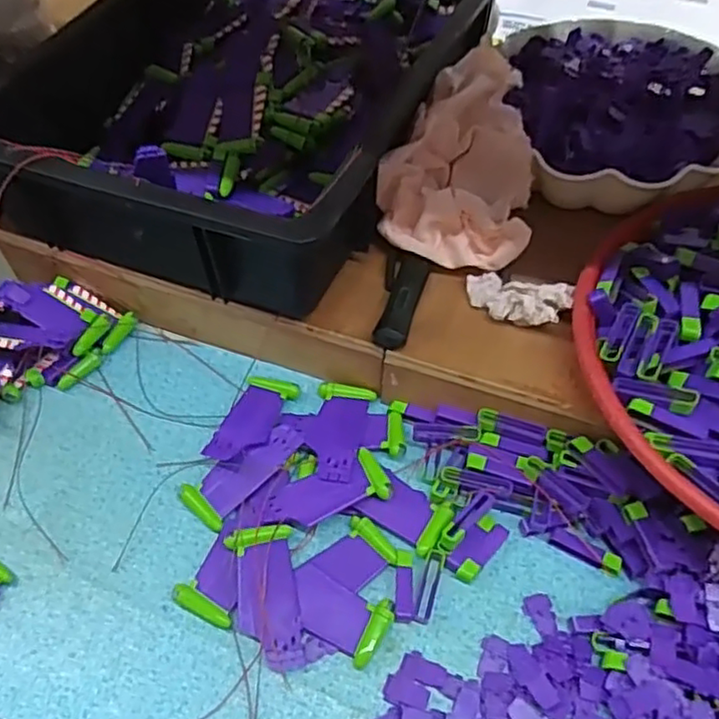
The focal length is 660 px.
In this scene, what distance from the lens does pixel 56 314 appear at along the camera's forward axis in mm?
523

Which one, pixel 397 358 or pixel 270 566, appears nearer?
pixel 270 566

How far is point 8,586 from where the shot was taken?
0.410m

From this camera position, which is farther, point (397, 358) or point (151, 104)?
point (151, 104)

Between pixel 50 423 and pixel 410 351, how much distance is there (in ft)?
0.910

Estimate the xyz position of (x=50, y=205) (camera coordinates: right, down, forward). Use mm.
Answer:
(-224, -110, 475)

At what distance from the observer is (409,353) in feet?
1.526

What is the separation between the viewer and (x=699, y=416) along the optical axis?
0.398 metres

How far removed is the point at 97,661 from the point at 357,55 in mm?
516

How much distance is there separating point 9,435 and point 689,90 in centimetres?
58.3

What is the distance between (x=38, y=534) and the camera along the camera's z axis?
0.432 m

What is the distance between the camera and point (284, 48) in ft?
1.962

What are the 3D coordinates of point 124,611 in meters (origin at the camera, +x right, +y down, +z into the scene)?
(-0.151, 0.163, 0.402)

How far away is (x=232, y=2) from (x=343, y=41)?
0.460 feet

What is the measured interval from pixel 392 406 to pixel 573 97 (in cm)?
26.2

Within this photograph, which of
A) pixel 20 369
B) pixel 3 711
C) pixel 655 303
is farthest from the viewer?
pixel 20 369

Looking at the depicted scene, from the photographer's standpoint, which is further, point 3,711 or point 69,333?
point 69,333

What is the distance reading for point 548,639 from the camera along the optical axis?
0.394 m

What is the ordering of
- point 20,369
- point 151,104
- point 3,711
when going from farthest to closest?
1. point 151,104
2. point 20,369
3. point 3,711

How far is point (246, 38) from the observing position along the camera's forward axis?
610 mm

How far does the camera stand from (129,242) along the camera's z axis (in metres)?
0.478

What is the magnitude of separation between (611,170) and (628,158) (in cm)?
3.4

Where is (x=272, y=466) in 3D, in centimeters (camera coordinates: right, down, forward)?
(-6.2, 7.6, 45.3)
